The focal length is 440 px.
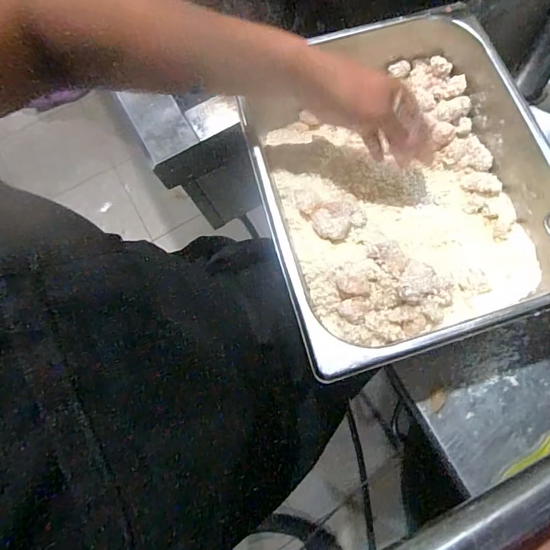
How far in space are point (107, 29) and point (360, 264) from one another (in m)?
0.265

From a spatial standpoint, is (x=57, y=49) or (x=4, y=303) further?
(x=4, y=303)

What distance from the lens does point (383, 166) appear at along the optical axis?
46.5 centimetres

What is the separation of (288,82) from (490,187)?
0.776 ft

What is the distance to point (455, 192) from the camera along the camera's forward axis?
45.3 cm

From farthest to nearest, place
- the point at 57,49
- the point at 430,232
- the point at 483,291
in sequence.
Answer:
the point at 430,232, the point at 483,291, the point at 57,49

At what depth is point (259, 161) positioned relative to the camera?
1.303 feet

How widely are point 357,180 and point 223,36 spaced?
7.34 inches

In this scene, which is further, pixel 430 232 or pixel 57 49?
pixel 430 232

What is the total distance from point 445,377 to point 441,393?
0.016 metres

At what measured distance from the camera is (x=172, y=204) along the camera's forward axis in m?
1.417

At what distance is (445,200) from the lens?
0.455 metres

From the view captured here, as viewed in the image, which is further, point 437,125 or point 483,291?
point 437,125

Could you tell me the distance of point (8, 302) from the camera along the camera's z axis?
398 millimetres

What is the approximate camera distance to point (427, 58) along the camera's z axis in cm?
45.5

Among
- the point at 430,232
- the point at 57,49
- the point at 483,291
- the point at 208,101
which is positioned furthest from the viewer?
the point at 208,101

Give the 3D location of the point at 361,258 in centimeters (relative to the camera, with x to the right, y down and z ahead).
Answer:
(8.0, -1.6, 39.2)

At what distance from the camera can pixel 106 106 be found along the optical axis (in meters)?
1.498

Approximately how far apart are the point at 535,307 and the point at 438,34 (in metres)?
0.315

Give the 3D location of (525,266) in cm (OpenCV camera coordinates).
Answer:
(24.6, -0.8, 40.0)

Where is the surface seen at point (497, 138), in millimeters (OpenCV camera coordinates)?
(229, -141, 417)

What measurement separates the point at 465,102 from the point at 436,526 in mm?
398

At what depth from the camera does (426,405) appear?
0.410 m
